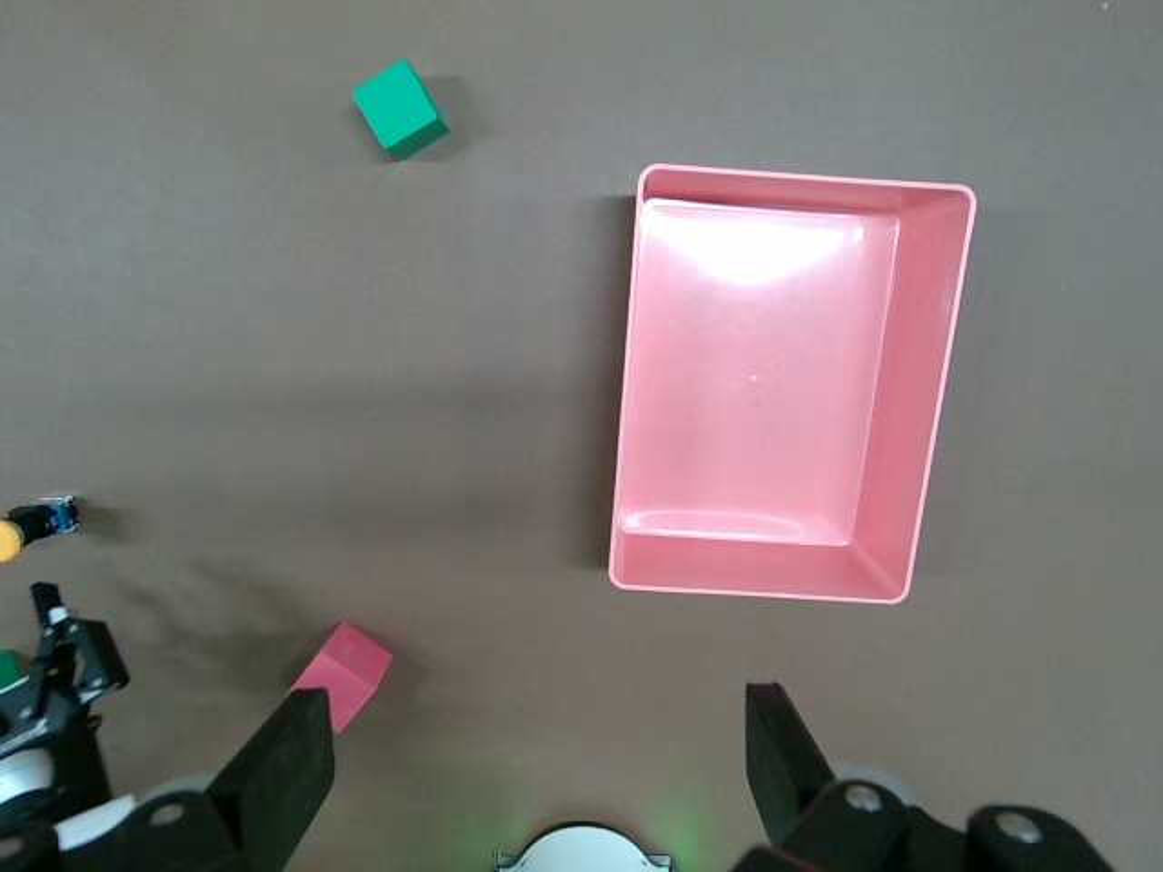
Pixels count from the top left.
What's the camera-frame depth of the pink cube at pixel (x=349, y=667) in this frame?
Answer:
25.0in
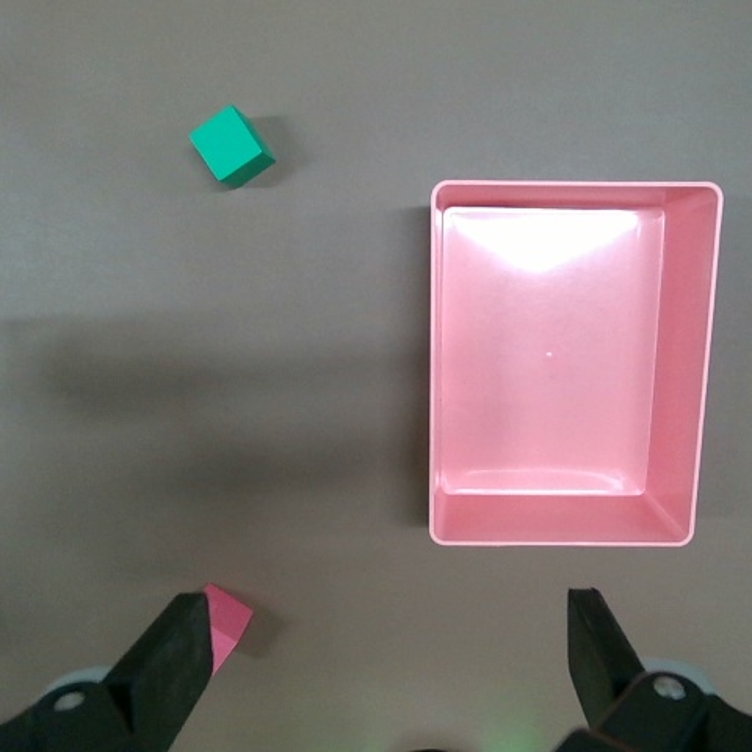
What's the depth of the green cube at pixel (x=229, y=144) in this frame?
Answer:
21.2in
